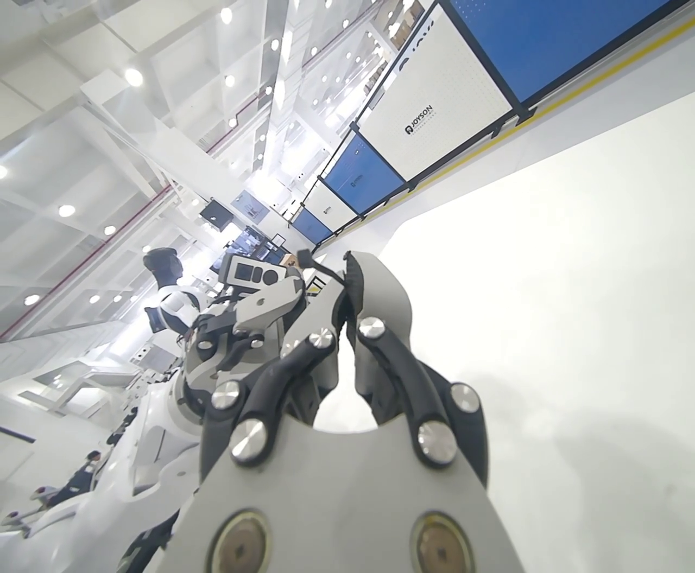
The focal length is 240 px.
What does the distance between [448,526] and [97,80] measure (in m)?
4.61

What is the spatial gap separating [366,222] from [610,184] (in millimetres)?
3873

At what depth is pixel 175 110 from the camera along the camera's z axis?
389.9 centimetres

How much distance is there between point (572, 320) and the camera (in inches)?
8.57

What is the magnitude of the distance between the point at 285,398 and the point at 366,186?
392.2 centimetres

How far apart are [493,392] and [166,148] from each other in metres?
4.76

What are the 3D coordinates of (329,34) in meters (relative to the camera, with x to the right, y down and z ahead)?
(-0.717, -5.033, 5.200)

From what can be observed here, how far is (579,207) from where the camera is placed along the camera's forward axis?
0.29 m

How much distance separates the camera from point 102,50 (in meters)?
2.76

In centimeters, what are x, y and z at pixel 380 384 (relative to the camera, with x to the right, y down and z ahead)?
(0.6, 4.1, 8.6)

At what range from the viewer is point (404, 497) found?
52mm

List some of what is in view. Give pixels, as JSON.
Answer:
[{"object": "black zip tie", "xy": [322, 268]}]

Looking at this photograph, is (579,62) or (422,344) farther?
(579,62)

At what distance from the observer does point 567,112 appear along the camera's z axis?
5.679ft

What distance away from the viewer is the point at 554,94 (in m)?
2.03

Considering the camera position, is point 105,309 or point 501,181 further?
point 105,309

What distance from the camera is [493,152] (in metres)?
2.19

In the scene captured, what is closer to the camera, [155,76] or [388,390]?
[388,390]
